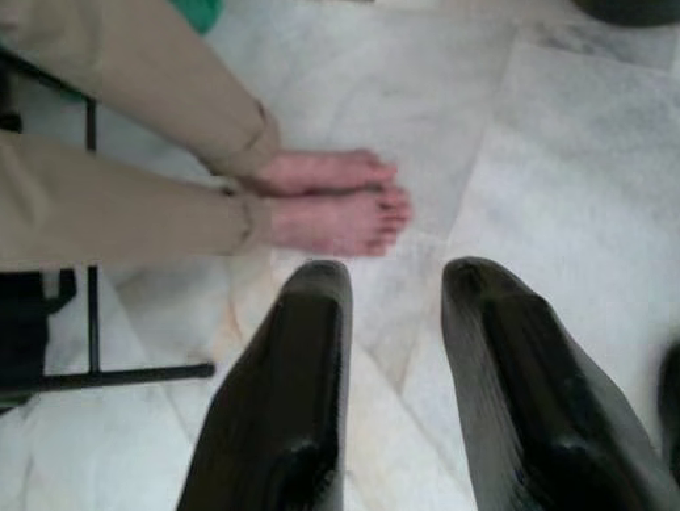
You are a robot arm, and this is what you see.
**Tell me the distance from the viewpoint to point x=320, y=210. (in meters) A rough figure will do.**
0.76 meters.

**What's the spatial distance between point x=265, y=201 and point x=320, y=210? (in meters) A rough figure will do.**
0.08 meters.

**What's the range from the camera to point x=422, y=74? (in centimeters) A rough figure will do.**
78 centimeters.

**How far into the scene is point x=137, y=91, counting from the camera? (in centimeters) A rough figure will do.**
53 centimeters.

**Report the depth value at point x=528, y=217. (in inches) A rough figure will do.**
27 inches.

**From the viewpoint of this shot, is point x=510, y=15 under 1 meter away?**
Yes.

